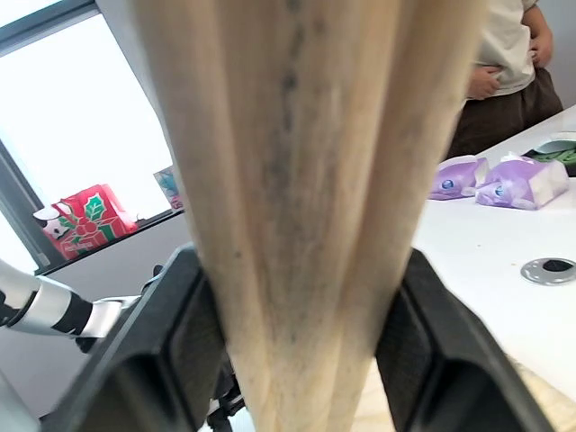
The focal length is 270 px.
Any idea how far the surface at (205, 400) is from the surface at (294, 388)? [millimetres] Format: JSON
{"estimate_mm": 29}

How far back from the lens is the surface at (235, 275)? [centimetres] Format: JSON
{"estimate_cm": 6.3}

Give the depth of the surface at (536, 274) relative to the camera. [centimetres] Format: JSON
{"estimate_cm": 33.2}

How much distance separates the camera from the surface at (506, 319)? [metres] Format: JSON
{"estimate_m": 0.296}

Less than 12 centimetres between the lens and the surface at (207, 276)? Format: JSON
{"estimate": true}

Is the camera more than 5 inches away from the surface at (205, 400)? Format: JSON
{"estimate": false}

